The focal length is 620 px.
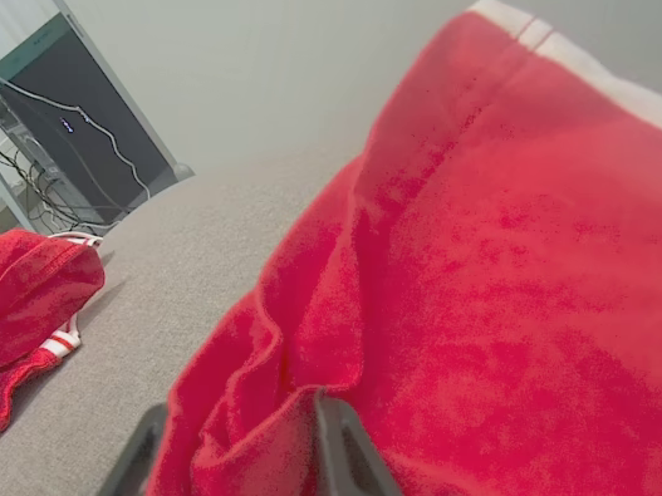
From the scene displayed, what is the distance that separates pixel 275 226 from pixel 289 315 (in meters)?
0.233

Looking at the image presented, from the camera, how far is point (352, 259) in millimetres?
129

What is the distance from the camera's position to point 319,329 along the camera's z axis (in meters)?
0.121

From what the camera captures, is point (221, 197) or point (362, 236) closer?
point (362, 236)

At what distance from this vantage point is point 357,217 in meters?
0.136

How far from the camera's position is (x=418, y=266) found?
0.453 feet

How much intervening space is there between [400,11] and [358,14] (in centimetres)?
4.7

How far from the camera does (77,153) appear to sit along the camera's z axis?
6.224 feet

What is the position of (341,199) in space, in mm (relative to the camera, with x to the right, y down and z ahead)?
(1, -10, 139)

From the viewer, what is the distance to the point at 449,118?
0.151m

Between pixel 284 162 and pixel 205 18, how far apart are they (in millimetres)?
461

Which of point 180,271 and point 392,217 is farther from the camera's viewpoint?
point 180,271

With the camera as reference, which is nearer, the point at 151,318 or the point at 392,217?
the point at 392,217

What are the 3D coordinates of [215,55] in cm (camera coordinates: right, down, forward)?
(-15.6, -25.0, 86.2)

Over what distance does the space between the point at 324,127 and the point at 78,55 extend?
134.5cm

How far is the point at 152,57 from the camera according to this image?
926 millimetres

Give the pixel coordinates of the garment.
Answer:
(629, 366)

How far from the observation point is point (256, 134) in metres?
0.930
